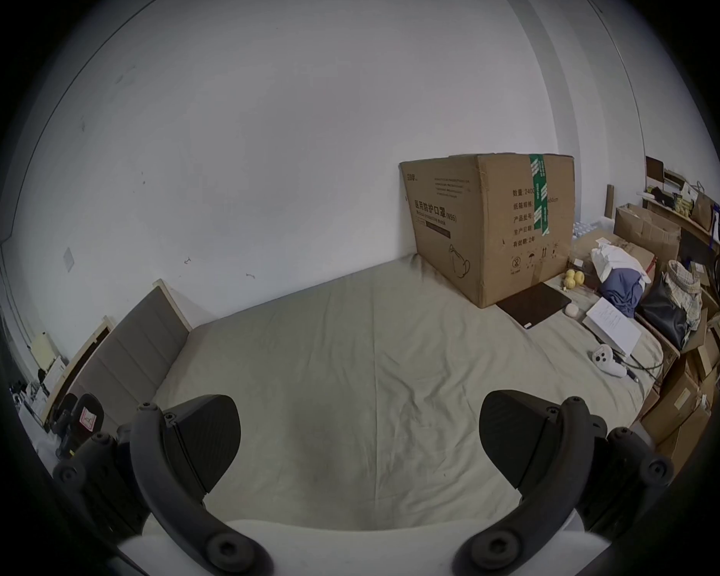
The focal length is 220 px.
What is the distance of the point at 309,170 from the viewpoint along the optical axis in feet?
3.027

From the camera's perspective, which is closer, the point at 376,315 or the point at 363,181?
the point at 376,315

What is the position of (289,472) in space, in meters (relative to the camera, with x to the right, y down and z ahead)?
(-0.164, 0.427, 0.371)

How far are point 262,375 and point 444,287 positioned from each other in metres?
0.768

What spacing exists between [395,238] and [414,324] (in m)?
0.593

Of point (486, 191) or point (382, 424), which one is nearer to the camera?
point (382, 424)

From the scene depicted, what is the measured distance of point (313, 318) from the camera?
2.934 ft

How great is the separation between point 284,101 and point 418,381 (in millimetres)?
1237

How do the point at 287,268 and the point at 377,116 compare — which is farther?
the point at 287,268

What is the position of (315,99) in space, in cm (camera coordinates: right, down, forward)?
(-21.0, -87.8, 75.8)

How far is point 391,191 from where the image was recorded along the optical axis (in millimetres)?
1038

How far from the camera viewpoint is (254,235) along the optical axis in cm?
100.8

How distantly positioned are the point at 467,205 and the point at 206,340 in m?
1.322

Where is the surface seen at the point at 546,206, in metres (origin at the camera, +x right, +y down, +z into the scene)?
(0.637, -0.279, 0.531)

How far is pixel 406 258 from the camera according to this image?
1.162m

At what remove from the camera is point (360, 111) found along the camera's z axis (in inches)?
32.33

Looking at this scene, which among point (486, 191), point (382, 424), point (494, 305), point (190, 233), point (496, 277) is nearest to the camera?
point (382, 424)

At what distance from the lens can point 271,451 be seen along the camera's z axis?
42.1 centimetres

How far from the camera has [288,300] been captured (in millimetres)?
1099

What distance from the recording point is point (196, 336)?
103.6 cm

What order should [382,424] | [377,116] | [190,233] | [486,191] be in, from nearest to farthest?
[382,424] < [486,191] < [377,116] < [190,233]

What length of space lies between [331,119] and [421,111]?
0.461 meters

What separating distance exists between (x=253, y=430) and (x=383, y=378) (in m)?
0.401
